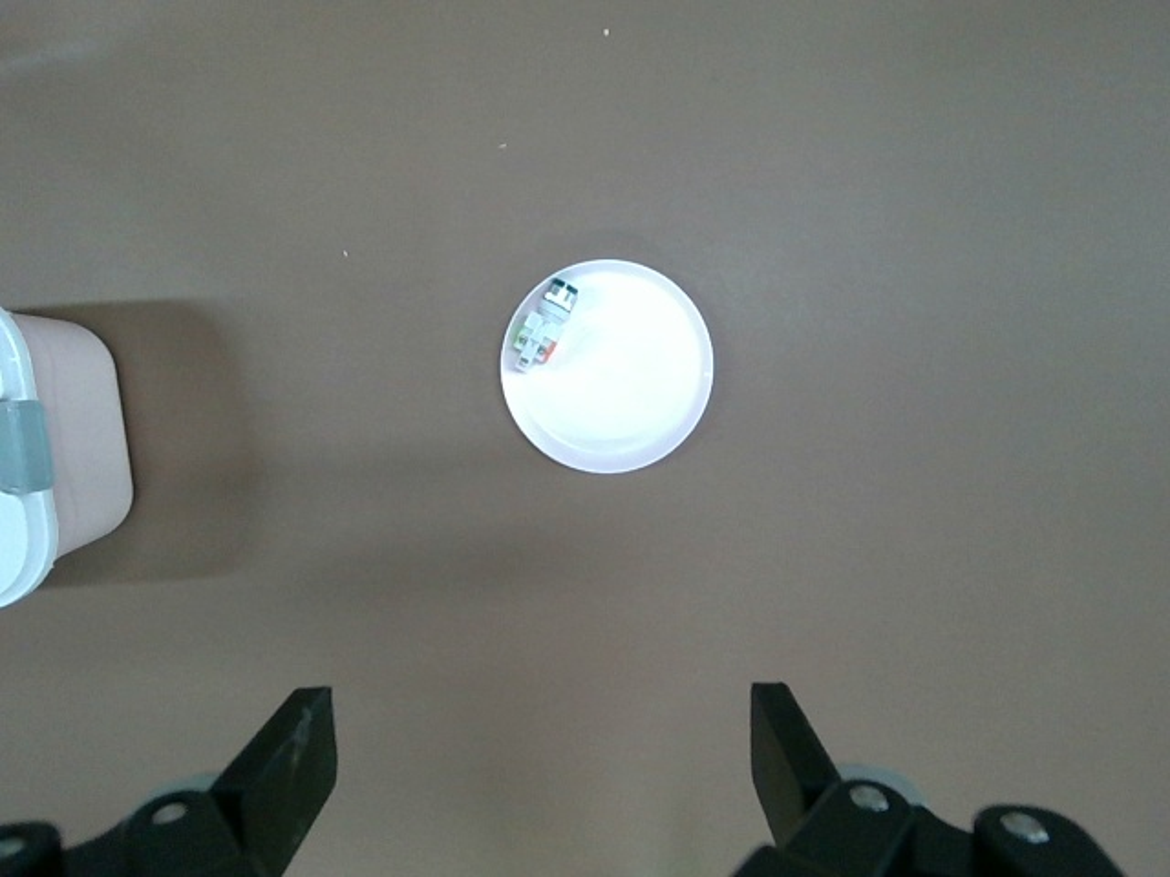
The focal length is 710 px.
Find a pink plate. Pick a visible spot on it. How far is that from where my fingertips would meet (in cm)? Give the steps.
Where the fingertips would meet: at (542, 698), depth ≈ 16.4 cm
Pink plate: at (631, 391), depth ≈ 62.8 cm
Ahead = object depth − fingertip depth = 62.8 − 16.4 = 46.4 cm
Right of the fingertips ≈ 4.8 cm
Down from the fingertips ≈ -10.4 cm
Total distance = √(ahead² + right² + down²) = √(46.4² + 4.8² + (-10.4)²) = 47.8 cm
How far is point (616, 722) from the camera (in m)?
0.670
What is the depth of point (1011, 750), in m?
0.665
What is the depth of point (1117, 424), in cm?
62.6
